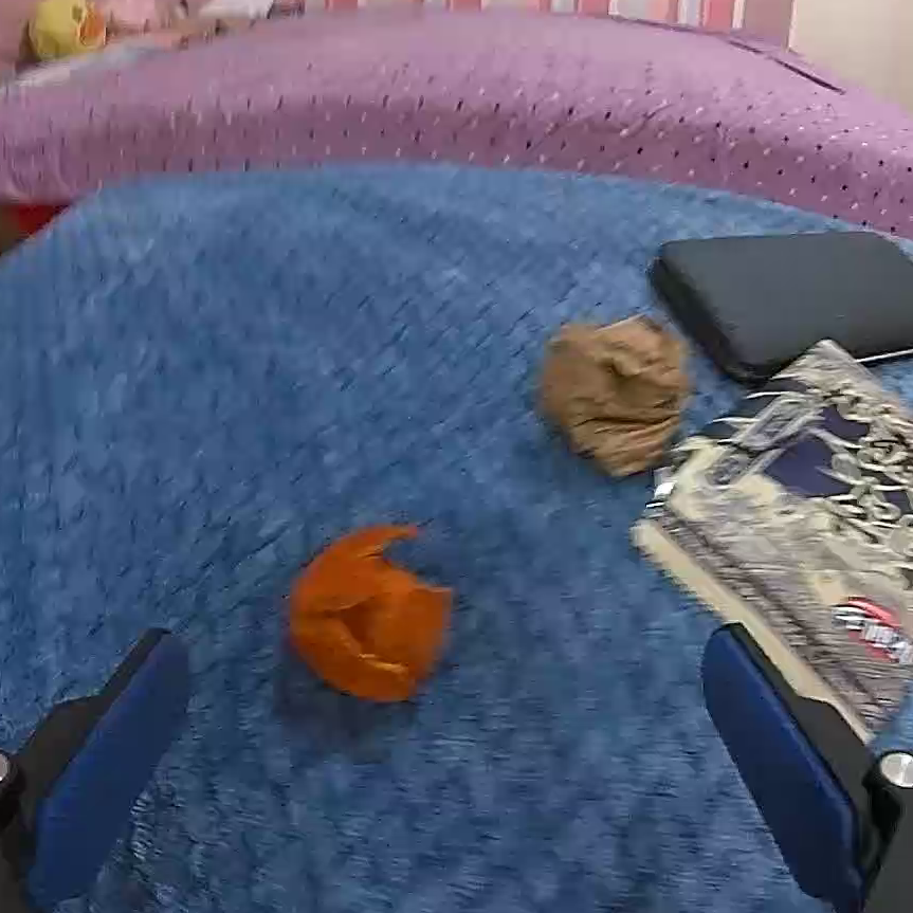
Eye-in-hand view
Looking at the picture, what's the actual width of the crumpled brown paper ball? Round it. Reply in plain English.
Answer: About 5 cm.
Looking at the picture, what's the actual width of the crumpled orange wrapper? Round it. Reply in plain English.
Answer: About 3 cm.
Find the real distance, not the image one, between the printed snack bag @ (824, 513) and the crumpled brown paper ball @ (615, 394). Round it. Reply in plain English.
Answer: About 7 cm.
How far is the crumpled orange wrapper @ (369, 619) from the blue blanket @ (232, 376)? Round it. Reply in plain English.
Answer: Around 12 cm.
